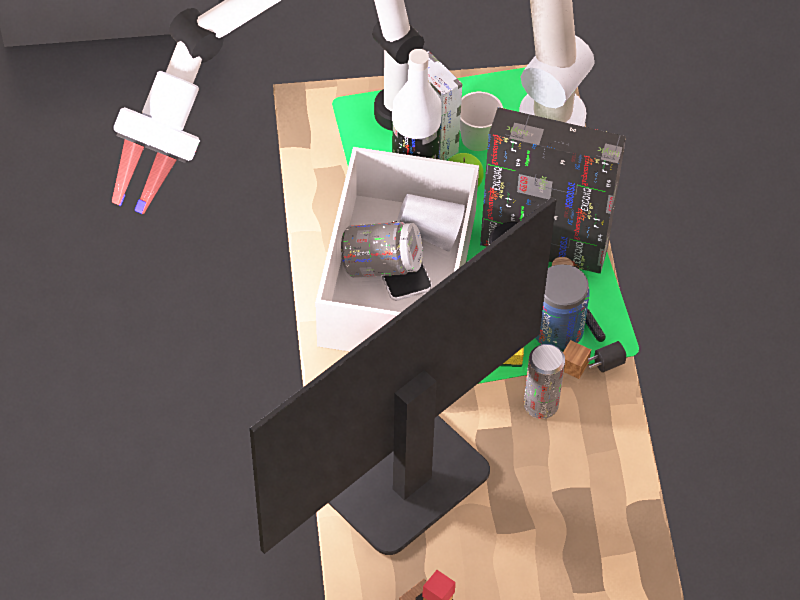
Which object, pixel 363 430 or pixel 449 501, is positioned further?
pixel 449 501

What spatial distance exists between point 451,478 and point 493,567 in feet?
0.500

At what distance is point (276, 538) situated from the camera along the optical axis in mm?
2881

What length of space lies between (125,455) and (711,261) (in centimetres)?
127.4

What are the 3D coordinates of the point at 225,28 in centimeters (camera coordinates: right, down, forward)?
(-26.2, -40.7, 313.7)

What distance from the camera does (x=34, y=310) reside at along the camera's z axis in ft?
13.981

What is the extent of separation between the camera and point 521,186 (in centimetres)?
317.3

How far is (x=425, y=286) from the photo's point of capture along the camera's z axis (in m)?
3.268

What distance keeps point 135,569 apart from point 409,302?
3.235ft

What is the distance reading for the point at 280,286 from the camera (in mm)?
4303

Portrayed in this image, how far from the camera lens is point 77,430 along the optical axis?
4.104 metres

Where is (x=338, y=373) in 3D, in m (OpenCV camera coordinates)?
(-0.079, 0.094, 2.679)

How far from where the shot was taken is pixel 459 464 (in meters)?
3.094

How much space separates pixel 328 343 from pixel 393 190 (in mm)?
298

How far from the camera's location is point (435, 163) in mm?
3271

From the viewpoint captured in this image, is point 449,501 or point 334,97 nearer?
point 449,501

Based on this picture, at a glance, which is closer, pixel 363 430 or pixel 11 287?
pixel 363 430
